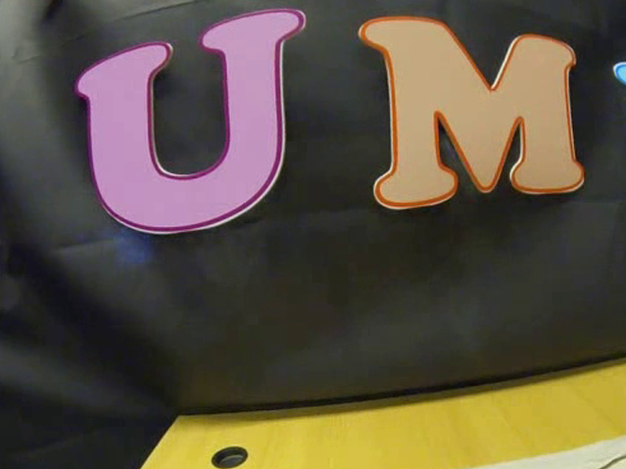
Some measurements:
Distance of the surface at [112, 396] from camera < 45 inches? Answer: Yes.
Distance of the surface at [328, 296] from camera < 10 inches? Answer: No.
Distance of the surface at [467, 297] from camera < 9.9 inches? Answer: No.
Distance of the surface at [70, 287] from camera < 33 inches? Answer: Yes.
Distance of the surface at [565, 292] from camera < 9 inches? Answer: No.
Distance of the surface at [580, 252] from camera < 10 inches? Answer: No.
